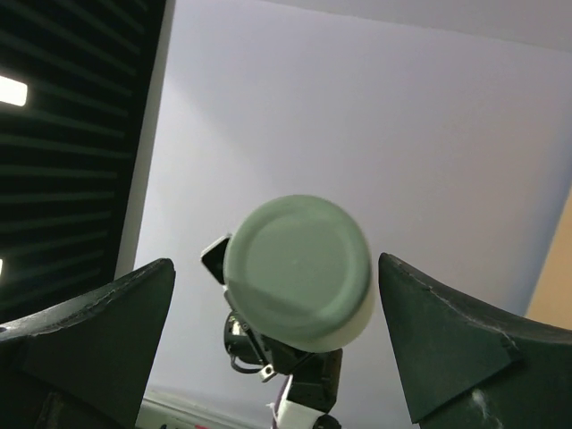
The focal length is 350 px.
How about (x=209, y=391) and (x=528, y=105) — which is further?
(x=209, y=391)

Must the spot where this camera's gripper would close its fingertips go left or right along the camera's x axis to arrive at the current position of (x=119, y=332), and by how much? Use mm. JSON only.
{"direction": "left", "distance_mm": 43}

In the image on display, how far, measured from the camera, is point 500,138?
750 mm

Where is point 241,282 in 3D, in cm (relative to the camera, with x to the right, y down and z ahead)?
(-1.9, 2.7, 14.6)

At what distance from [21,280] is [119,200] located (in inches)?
33.25

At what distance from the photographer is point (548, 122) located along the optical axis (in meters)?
0.732

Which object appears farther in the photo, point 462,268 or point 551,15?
point 462,268

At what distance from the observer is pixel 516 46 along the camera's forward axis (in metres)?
0.726

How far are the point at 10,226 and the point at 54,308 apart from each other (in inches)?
98.42

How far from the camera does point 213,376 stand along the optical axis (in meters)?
0.911

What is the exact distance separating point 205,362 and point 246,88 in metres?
0.691

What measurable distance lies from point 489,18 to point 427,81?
0.502 ft

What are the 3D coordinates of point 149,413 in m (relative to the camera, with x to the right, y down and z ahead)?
(-0.360, 0.511, 0.911)

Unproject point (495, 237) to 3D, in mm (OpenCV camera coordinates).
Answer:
(459, 45, 774)

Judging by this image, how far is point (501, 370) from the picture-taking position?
62 millimetres

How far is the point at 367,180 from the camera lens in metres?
0.806

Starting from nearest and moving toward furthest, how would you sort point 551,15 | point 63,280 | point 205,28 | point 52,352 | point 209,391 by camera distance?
point 52,352 < point 551,15 < point 205,28 < point 209,391 < point 63,280

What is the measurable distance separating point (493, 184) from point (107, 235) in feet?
9.127

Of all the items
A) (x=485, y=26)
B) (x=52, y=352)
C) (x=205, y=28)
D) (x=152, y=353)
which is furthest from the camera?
(x=205, y=28)

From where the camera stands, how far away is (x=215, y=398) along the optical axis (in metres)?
0.916

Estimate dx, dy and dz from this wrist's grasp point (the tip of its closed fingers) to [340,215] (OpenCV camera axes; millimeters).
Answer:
(28, -20, 4)

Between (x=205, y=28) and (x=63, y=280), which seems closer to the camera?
(x=205, y=28)

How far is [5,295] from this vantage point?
209.2 centimetres

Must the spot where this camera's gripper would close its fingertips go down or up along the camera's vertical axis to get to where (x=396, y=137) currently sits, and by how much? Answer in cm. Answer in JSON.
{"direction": "up", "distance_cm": 19.7}

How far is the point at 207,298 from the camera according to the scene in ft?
2.925

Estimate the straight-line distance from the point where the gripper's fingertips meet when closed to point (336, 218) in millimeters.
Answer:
32

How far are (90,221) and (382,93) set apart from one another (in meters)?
2.538
